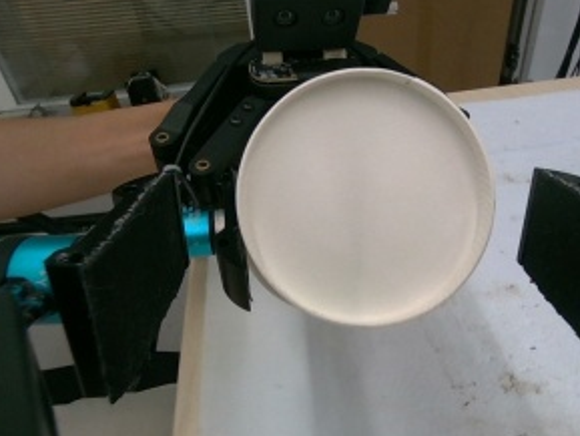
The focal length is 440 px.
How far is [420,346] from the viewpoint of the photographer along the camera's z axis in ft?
0.85

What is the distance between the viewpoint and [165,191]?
0.310 feet

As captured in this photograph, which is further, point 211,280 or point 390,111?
point 211,280

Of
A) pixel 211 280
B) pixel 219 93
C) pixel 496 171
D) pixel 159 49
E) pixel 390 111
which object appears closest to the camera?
pixel 390 111

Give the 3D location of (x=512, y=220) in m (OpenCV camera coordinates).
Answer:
(0.184, 0.002, 0.348)

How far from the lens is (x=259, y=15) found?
160mm

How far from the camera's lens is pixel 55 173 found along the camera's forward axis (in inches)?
11.42

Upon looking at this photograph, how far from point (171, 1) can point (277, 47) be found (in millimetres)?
2533

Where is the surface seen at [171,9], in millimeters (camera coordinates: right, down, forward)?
(-635, -1129, 2394)

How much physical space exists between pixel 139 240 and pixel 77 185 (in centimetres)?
24.2

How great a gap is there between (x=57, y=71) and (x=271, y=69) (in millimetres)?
2652

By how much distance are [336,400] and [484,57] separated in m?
2.00

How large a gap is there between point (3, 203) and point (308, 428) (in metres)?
0.24

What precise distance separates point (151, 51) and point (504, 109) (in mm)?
2393

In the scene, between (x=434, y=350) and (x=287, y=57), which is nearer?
(x=287, y=57)

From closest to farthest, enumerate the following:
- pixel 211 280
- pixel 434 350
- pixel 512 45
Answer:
pixel 434 350 < pixel 211 280 < pixel 512 45

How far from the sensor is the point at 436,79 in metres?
1.88

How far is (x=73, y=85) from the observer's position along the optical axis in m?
2.48

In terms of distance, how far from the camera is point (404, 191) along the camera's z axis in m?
0.10

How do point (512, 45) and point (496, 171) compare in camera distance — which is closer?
point (496, 171)

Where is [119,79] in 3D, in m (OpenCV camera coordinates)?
(-0.969, -0.792, 2.553)

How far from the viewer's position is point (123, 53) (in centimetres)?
247.1

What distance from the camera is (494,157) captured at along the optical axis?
0.43 metres
